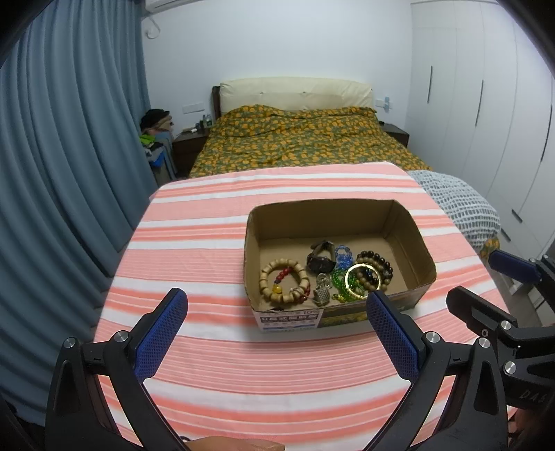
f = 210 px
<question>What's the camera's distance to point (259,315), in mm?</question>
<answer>230</answer>
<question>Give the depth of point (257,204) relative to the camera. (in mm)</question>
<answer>485</answer>
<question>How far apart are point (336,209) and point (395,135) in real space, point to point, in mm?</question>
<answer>2034</answer>
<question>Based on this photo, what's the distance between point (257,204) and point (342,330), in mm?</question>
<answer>326</answer>
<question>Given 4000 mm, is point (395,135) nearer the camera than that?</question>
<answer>yep</answer>
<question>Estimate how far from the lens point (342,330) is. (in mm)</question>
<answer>265</answer>
